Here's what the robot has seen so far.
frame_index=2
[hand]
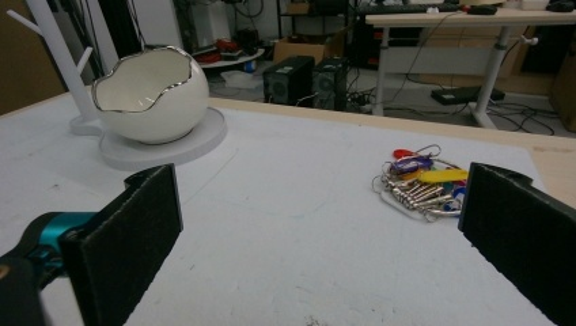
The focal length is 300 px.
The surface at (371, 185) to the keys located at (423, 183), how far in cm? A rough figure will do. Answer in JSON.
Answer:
{"estimate_cm": 5}
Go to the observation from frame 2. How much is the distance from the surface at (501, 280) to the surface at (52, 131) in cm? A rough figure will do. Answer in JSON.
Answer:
{"estimate_cm": 59}
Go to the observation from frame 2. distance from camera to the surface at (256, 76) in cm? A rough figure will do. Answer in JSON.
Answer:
{"estimate_cm": 278}
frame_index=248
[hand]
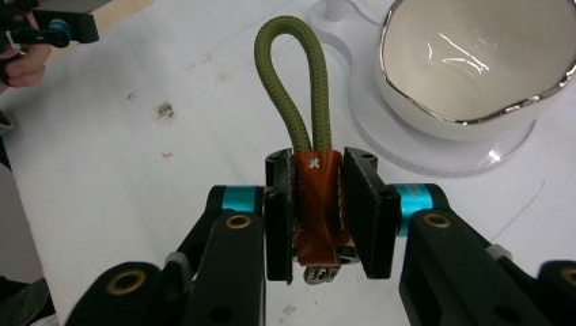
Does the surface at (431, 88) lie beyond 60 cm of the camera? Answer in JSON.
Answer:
{"estimate": false}
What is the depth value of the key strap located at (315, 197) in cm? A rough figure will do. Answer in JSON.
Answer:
{"estimate_cm": 10}
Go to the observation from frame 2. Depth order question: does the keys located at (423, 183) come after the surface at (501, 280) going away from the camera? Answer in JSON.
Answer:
{"estimate": true}
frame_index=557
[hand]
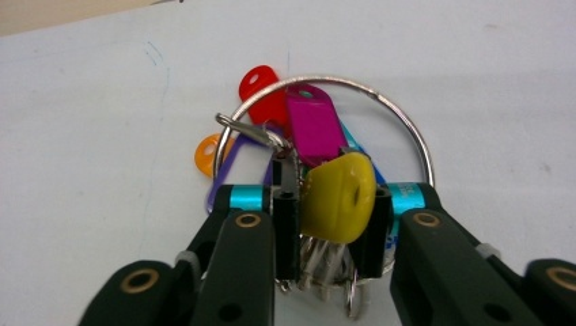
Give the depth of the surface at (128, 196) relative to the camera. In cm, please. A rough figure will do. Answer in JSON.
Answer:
{"estimate_cm": 15}
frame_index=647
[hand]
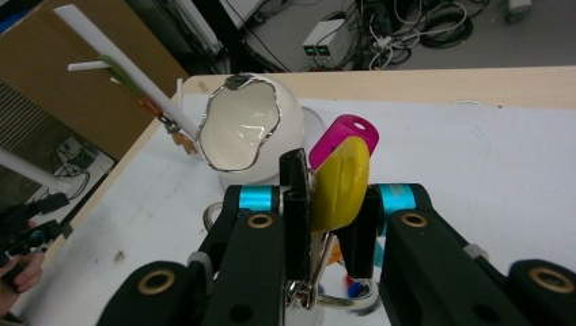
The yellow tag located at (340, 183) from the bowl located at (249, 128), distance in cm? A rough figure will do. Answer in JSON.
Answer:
{"estimate_cm": 34}
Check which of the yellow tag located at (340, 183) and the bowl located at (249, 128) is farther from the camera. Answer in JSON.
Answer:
{"estimate": "bowl"}
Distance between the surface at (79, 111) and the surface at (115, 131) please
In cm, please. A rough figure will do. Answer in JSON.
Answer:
{"estimate_cm": 21}
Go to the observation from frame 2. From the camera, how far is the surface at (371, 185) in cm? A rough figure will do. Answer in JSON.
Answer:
{"estimate_cm": 30}
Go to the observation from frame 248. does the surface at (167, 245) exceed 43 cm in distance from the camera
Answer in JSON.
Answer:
{"estimate": false}
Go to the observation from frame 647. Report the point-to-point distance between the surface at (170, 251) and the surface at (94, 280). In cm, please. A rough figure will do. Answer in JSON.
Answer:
{"estimate_cm": 15}
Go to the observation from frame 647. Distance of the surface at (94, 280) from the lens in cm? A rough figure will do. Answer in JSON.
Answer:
{"estimate_cm": 44}
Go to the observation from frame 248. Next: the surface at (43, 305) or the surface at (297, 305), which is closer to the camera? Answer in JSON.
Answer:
{"estimate": "surface at (297, 305)"}
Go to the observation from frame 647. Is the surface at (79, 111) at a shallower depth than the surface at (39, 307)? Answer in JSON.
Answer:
{"estimate": false}
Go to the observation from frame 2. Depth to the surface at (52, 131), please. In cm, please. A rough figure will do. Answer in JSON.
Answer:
{"estimate_cm": 46}
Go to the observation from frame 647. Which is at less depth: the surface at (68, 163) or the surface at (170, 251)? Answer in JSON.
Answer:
{"estimate": "surface at (170, 251)"}
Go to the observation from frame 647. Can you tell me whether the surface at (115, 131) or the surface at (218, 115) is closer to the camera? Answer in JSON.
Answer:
{"estimate": "surface at (218, 115)"}
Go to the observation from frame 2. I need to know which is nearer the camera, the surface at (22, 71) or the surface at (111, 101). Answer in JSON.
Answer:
{"estimate": "surface at (111, 101)"}
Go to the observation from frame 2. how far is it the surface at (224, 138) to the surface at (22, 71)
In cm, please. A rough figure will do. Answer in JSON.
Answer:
{"estimate_cm": 183}
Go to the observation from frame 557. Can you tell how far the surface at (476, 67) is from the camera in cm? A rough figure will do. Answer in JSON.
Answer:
{"estimate_cm": 13}
